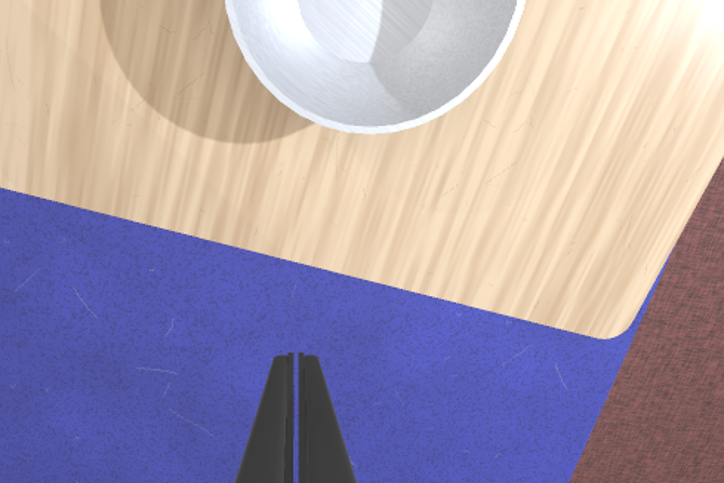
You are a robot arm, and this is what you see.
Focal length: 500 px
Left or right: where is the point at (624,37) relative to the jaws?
Right.
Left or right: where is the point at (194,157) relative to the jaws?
Left.
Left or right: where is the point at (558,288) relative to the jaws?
Right.
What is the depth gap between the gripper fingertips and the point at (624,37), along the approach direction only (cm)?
Approx. 15.1 cm.
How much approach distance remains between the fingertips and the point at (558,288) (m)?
Approx. 0.149 m.
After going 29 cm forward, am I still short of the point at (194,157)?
No.
